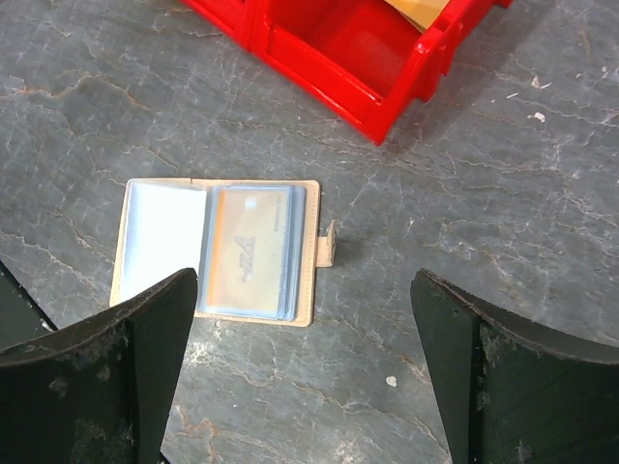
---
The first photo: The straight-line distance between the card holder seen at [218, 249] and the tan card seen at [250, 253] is 25 mm.
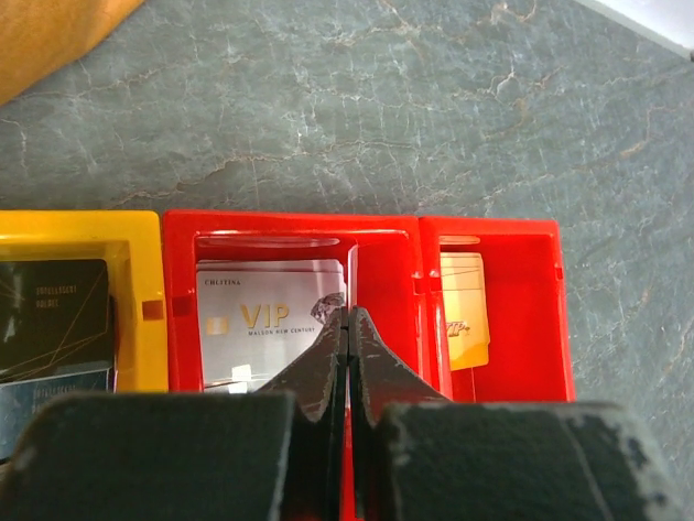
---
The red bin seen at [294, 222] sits 181 mm from the camera.
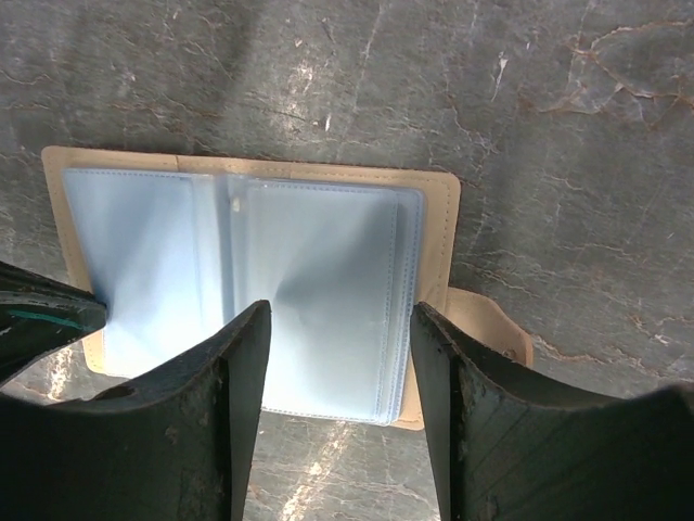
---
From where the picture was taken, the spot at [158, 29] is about 146 mm away.
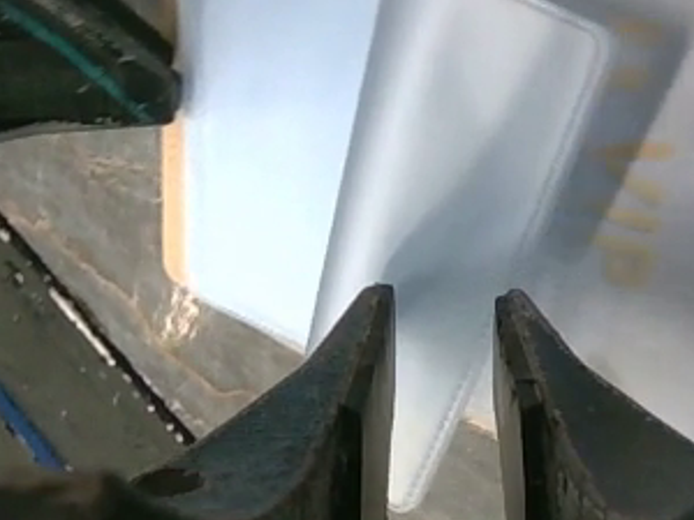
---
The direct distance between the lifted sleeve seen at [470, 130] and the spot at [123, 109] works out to 85 mm.
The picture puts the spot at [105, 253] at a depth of 260 mm.
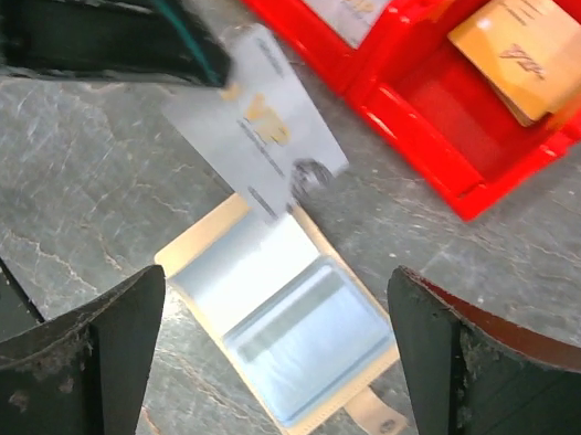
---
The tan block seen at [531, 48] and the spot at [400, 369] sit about 241 mm from each other.
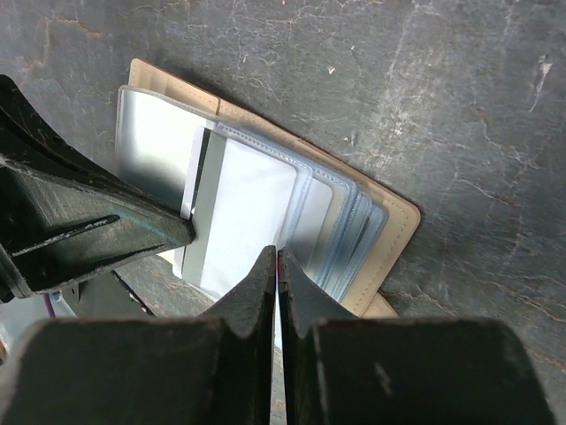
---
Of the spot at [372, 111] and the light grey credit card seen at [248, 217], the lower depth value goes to the spot at [372, 111].
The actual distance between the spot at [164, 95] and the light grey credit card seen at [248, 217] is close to 81 mm.
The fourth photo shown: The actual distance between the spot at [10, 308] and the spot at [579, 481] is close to 259 mm.
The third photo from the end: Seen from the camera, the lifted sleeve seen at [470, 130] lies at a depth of 148 mm.
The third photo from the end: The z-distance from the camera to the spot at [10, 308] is 301 mm.
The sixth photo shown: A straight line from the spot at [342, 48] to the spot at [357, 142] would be 34 mm long.
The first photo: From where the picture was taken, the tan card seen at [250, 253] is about 269 mm away.
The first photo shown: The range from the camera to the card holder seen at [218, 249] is 275 mm.
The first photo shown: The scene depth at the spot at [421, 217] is 259 mm.
